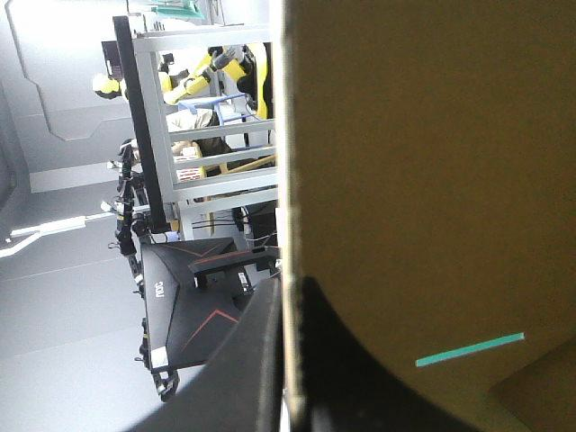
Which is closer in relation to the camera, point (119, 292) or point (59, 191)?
point (119, 292)

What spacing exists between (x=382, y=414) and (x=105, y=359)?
3273mm

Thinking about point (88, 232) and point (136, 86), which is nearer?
point (136, 86)

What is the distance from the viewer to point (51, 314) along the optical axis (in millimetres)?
3276

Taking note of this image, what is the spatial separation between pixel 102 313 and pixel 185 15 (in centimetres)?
227.1

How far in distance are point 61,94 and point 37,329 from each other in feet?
8.494

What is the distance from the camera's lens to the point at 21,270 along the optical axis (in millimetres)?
3713

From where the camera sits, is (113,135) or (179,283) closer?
(179,283)

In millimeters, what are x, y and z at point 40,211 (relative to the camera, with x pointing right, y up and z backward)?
(-2379, -176, -4375)

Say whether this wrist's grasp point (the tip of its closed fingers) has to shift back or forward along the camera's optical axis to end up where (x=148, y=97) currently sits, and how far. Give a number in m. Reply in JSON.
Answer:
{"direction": "forward", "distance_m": 1.523}

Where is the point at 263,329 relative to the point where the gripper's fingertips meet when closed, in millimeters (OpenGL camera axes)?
(-6, 4, 31)

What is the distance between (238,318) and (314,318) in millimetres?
1427

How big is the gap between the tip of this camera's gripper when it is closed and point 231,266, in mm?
1503

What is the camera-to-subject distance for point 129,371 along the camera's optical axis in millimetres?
2843

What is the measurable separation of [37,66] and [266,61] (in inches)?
111.31

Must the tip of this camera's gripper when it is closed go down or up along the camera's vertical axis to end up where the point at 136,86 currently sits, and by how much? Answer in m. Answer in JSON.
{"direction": "up", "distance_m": 0.412}

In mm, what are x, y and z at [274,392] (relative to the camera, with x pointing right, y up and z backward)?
(-2, -31, -71)

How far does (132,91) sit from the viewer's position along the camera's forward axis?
5.218ft

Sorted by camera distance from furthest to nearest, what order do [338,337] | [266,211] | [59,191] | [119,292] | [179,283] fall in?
[59,191] > [119,292] > [266,211] > [179,283] > [338,337]

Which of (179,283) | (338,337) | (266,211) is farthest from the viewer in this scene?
(266,211)

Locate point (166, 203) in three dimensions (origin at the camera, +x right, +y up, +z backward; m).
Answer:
(-0.490, -0.041, -1.842)

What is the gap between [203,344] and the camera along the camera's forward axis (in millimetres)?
1359

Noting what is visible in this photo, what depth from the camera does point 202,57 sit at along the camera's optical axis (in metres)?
3.196

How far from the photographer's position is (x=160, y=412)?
0.063 m

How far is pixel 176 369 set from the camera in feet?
4.241

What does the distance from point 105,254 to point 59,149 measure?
64.40 inches

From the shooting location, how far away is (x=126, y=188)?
2.002 m
